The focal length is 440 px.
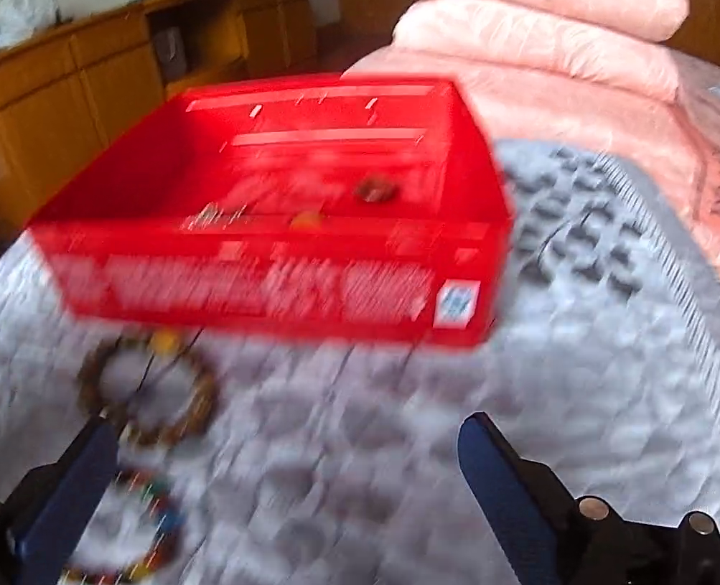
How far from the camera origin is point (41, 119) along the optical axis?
115.4cm

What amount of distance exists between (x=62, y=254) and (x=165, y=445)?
114 mm

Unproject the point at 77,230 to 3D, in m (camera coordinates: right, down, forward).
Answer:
(-0.134, -0.031, 0.178)

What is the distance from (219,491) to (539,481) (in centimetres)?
12.4

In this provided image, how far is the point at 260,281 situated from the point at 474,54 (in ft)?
2.717

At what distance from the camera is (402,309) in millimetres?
192

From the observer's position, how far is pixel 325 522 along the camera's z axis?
5.74 inches

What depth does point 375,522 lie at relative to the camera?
14.6 cm

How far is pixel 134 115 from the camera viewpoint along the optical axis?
1523 mm

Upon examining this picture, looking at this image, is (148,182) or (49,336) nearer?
(49,336)

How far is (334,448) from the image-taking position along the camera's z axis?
0.556ft

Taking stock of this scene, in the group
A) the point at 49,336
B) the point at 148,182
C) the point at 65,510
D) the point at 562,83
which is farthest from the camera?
the point at 562,83

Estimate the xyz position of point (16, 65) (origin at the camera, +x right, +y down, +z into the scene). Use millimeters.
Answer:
(-1100, -777, 989)

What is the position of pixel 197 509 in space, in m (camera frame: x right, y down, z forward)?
(-0.060, 0.085, 0.148)

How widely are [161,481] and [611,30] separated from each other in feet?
3.257

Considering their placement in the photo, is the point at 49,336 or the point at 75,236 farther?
the point at 49,336

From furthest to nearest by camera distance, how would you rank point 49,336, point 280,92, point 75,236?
point 280,92, point 49,336, point 75,236

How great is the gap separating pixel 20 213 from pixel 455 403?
177.2 cm

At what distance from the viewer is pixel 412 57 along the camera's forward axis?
0.836 m

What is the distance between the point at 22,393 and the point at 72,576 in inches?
4.48

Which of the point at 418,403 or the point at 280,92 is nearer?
the point at 418,403

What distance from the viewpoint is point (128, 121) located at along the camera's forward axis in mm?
1509

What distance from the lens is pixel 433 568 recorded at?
0.131m
